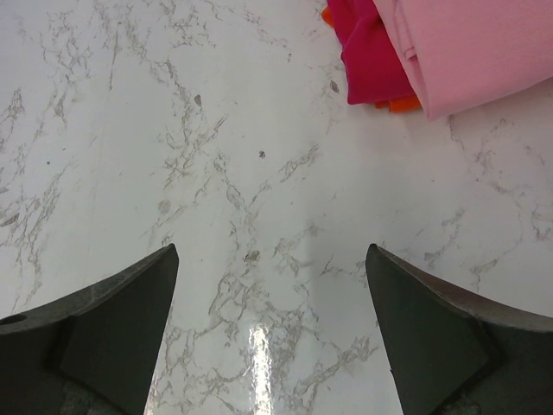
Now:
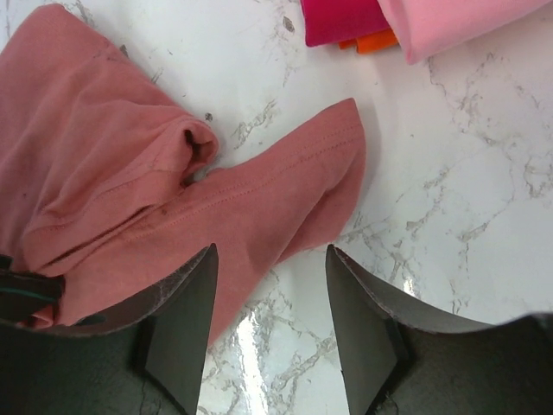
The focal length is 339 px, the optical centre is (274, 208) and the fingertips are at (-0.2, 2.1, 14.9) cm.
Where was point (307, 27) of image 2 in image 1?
[349, 88]
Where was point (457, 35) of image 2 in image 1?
[466, 101]
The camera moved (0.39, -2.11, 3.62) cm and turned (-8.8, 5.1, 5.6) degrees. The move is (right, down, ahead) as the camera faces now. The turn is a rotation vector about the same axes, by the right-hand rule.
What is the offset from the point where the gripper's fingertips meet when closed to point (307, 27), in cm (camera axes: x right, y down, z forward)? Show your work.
In image 1: (349, 88)
Lens distortion: small
Corrected for the turn = (349, 88) rotated by (8.8, -5.1, -5.6) degrees = (307, 22)
Disparity in y = 22 − 27 = -5 px, too small to triangulate
Depth ≈ 17.4 cm
Right of the camera = (x − centre x) × depth ÷ focal length = (307 − 274) × 17.4 ÷ 339 = 1.7 cm
Down from the camera = (y − centre y) × depth ÷ focal length = (27 − 208) × 17.4 ÷ 339 = -9.3 cm
From the fingertips = (right, down, depth) − fingertips = (1.7, -9.3, 17.4) − (-0.2, 2.1, 14.9) = (1.9, -11.4, 2.5) cm
Between the fingers? no
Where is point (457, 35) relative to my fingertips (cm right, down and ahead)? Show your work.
In image 1: (466, 101)
Lens distortion: small
Corrected for the turn = (466, 101) rotated by (8.8, -5.1, -5.6) degrees = (425, 29)
Disparity in x = 425 − 457 = -32 px
Pixels from centre = 425 − 274 = 151 px
Depth = (focal length × move right − pixels from centre × move ahead) ÷ disparity = (339 × 0.39 − 151 × 3.62) ÷ (-32) = (132.21 − 546.62) ÷ (-32) = -414.41 ÷ (-32) = 13.0 cm
Right of the camera = (x − centre x) × depth ÷ focal length = (457 − 274) × 13.0 ÷ 339 = 7.0 cm
Down from the camera = (y − centre y) × depth ÷ focal length = (35 − 208) × 13.0 ÷ 339 = -6.6 cm
From the fingertips = (right, down, depth) − fingertips = (7.0, -6.6, 13.0) − (-0.2, 2.1, 14.9) = (7.2, -8.7, -1.9) cm
Between the fingers? no
